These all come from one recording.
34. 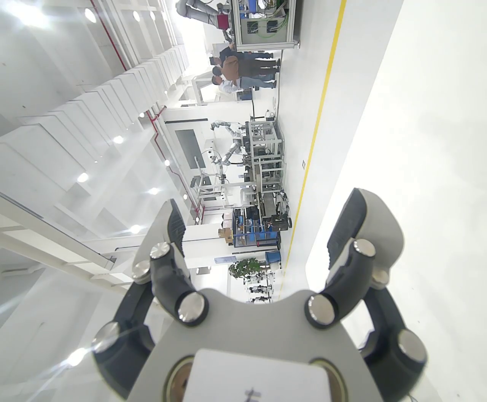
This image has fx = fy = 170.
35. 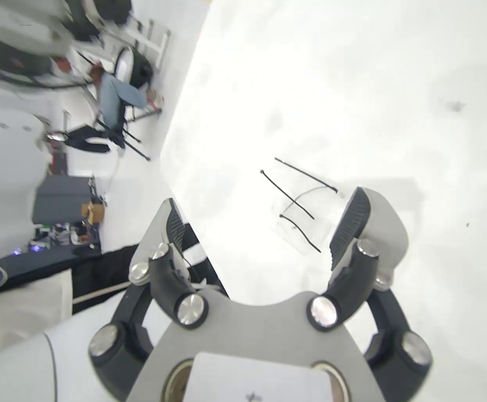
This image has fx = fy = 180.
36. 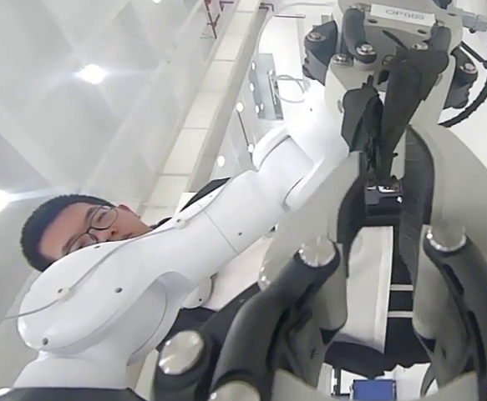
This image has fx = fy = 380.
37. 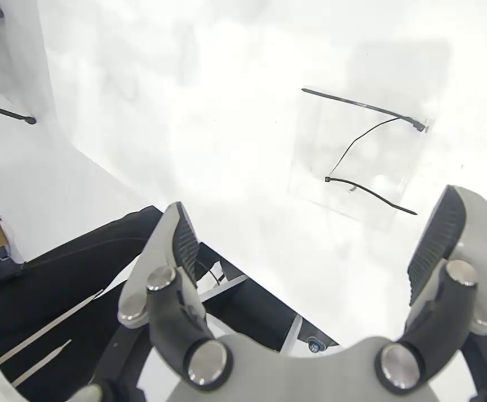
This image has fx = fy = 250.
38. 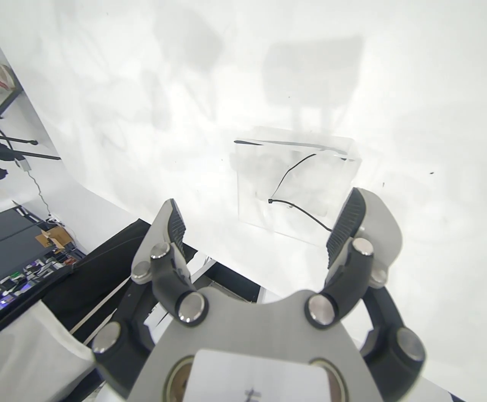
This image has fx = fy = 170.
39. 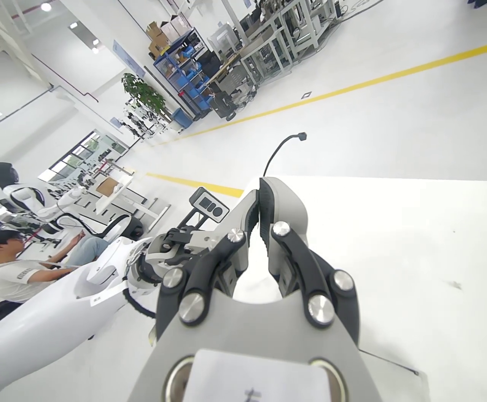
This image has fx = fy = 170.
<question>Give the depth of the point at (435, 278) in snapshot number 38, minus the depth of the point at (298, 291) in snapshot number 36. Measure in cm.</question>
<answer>9 cm</answer>
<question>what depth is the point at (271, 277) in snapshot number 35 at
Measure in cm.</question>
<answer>28 cm</answer>
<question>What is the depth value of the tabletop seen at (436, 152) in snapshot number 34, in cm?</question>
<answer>19 cm</answer>
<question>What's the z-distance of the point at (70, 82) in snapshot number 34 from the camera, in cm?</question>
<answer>328 cm</answer>
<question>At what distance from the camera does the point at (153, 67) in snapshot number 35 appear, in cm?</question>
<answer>221 cm</answer>
